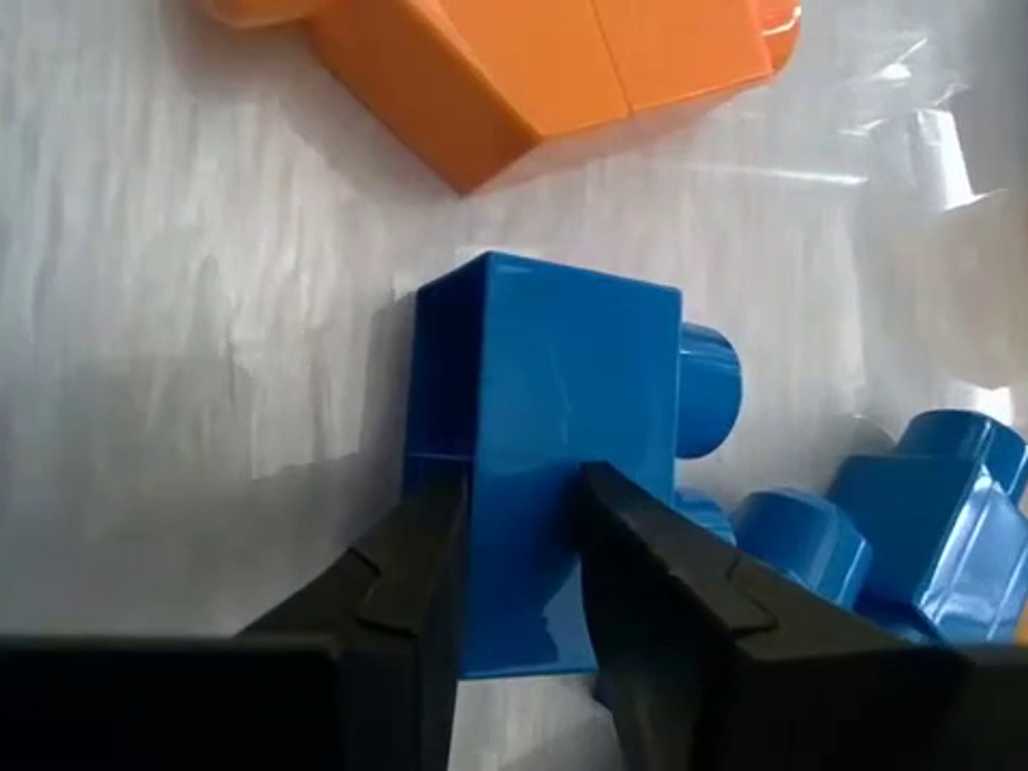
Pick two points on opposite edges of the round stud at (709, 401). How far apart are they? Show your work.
True span ≈ 2.3 cm
Endpoints: (709, 328), (709, 452)
Apparent span = 452 − 328 = 124 px
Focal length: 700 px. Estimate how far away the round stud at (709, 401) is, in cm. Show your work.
Depth = focal length × true span / apparent span = 700 × 2.3 / 124 = 13.0 cm
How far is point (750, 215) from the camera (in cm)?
16.1
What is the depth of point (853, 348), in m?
0.172
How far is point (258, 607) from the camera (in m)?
0.115
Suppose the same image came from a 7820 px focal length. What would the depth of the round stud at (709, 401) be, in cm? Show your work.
Depth = focal length × true span / apparent span = 7820 × 2.3 / 124 = 145.0 cm
